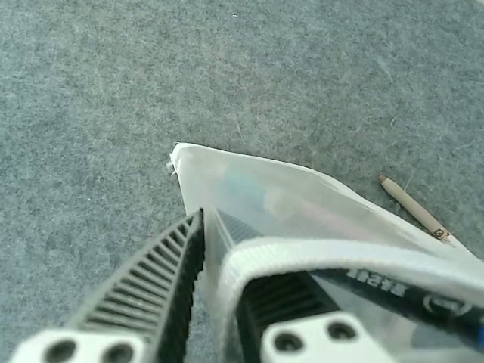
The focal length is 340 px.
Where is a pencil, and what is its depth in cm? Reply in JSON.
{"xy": [412, 206], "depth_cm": 28.7}
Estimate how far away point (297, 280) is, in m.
0.097
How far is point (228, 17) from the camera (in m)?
0.303
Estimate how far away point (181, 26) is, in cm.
29.7
